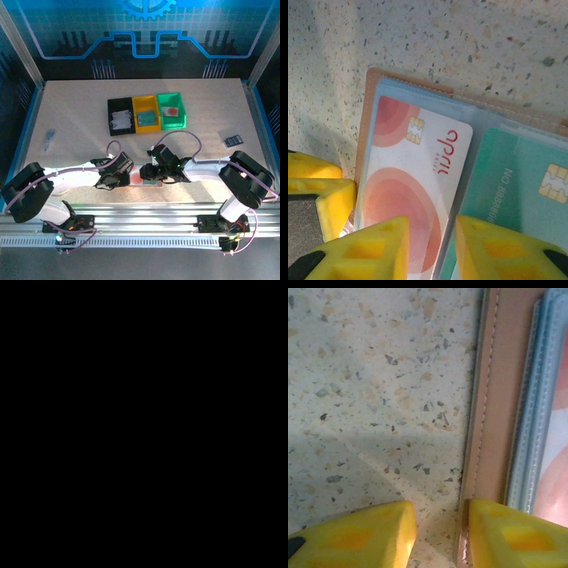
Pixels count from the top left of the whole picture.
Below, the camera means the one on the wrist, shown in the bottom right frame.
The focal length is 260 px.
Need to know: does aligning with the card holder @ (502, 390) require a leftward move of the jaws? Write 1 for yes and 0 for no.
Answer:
0
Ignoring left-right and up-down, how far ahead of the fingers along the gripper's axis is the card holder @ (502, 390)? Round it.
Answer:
About 0.01 m
